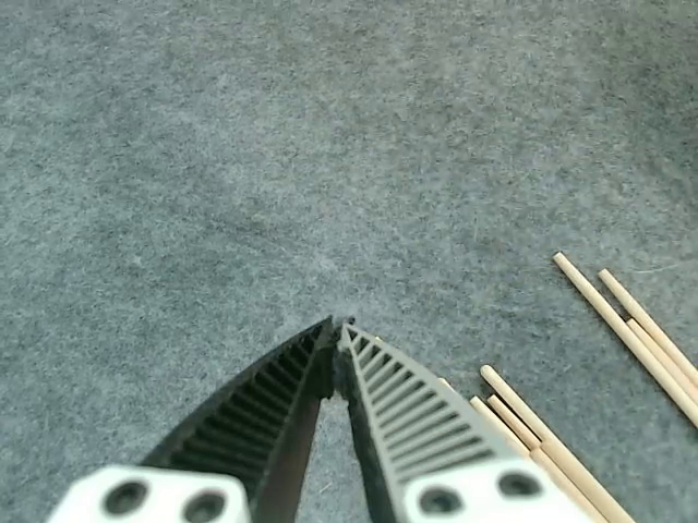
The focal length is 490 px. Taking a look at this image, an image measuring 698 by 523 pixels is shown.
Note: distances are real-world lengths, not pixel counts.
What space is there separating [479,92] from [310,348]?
0.20m

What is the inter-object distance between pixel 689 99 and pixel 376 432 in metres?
0.27

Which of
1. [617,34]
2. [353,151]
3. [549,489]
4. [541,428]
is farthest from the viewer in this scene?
[617,34]

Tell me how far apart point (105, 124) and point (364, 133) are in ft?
0.45

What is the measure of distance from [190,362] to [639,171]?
23.2 cm

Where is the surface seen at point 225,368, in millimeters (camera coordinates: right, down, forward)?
(-53, 46, 211)

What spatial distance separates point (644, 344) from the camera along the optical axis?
21.1cm

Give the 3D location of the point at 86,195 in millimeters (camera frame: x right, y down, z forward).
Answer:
(-128, -32, 243)

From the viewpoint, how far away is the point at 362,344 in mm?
120

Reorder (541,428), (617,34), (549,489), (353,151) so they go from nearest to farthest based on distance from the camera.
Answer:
(549,489) < (541,428) < (353,151) < (617,34)

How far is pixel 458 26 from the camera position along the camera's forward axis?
28.1cm

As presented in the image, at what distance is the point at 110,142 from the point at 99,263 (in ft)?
0.22

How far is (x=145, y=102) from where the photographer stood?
0.26 meters

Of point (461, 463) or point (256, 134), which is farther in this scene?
point (256, 134)

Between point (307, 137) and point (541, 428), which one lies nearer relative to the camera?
point (541, 428)

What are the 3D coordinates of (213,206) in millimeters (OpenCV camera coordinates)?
(-66, -26, 240)

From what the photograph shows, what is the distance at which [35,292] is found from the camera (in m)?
0.23

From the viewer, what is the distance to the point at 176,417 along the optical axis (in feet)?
0.67

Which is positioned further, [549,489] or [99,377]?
[99,377]

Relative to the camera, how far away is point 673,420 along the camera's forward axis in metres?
0.20

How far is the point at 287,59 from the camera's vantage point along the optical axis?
27.3cm

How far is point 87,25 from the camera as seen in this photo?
0.934 ft

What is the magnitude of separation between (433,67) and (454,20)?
0.04m
